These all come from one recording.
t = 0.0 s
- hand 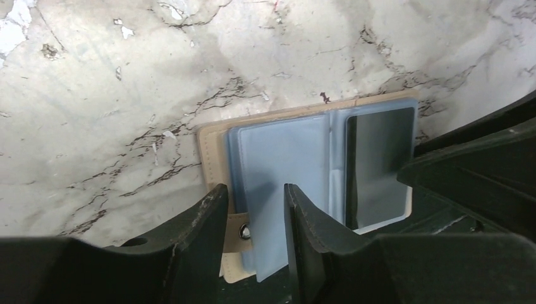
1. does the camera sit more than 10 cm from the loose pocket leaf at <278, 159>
Yes.
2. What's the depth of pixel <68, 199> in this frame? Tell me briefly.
About 12.9 cm from the camera.
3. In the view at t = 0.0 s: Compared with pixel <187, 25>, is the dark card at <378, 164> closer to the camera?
No.
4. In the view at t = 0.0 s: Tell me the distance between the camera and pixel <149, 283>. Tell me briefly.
About 5.0 cm.
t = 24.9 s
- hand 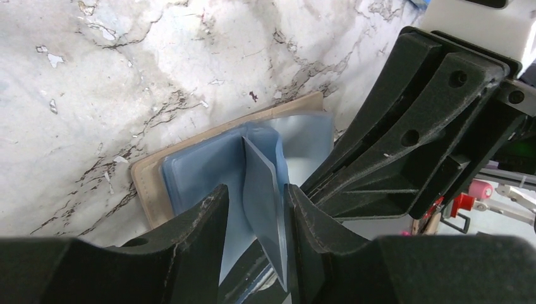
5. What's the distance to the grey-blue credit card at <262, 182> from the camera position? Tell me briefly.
16.0 cm.
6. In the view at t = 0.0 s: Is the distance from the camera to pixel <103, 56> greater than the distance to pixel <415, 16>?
No.
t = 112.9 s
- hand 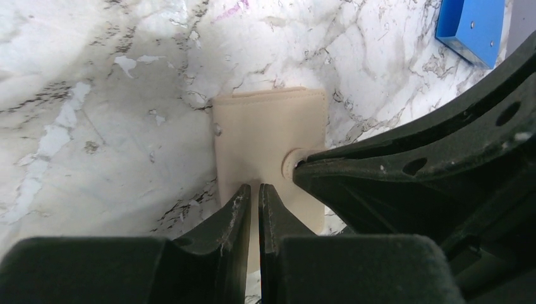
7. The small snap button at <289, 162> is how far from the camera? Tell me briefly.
Maybe 16.7 cm.
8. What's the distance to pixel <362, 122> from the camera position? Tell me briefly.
Estimated at 24.0 cm.
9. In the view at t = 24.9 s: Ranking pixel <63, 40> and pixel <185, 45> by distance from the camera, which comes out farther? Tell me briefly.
pixel <185, 45>
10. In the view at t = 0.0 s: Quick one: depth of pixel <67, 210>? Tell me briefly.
Approximately 13.0 cm.
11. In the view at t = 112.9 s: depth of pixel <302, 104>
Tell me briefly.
Depth: 16.4 cm.
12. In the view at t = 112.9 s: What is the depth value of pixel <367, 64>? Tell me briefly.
Maybe 22.8 cm.
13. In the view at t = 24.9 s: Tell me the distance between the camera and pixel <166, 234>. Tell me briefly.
Somewhere near 8.1 cm.
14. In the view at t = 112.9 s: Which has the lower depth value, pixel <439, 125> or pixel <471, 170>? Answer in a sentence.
I'd say pixel <471, 170>.
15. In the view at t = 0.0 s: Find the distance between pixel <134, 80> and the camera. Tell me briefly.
Roughly 12.6 cm.
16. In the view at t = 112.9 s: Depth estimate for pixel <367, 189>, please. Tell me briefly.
Roughly 12.8 cm from the viewpoint.
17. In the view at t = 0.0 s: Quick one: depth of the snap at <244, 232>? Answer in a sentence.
The camera is 16.3 cm from the snap at <244, 232>.
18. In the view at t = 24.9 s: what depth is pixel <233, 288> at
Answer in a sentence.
That's 22.3 cm.
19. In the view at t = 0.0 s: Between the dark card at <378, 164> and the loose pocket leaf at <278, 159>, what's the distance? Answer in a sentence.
I get 7.6 cm.
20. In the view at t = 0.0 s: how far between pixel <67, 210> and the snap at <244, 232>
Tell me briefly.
Somewhere around 9.1 cm.
